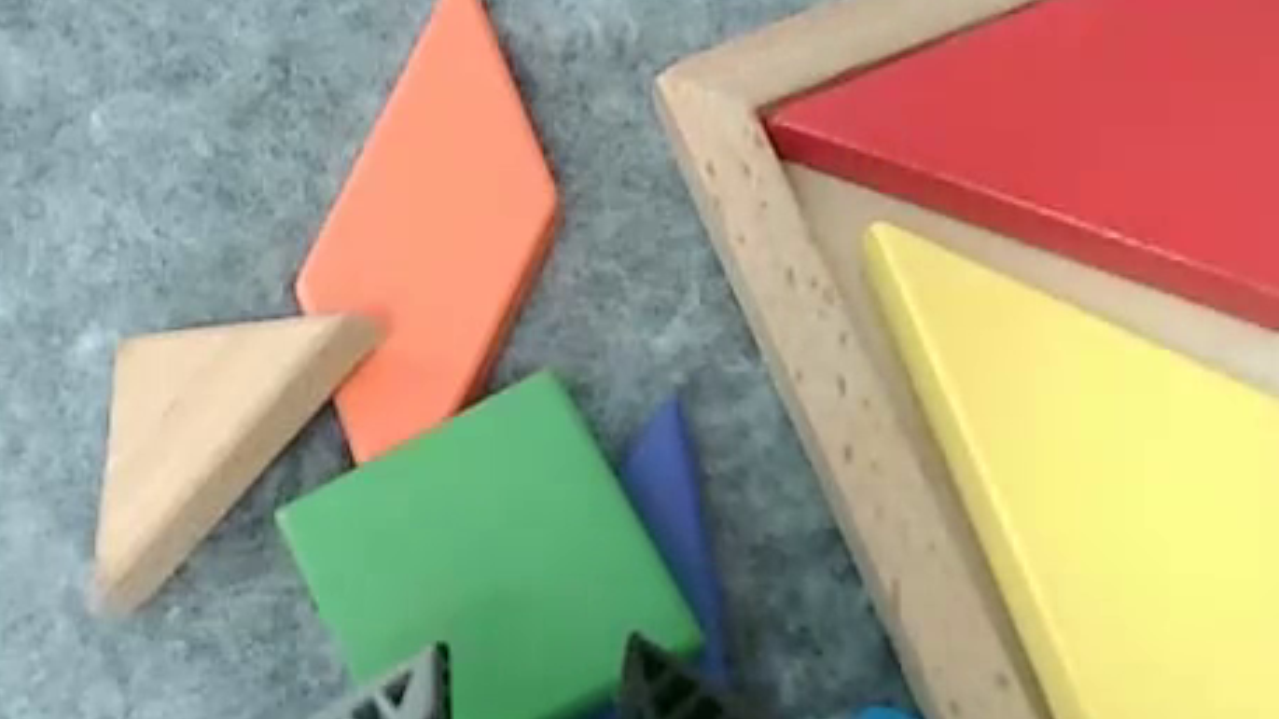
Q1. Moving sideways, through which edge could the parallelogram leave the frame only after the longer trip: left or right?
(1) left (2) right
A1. 2

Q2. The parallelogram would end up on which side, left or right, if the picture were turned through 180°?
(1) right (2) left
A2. 1

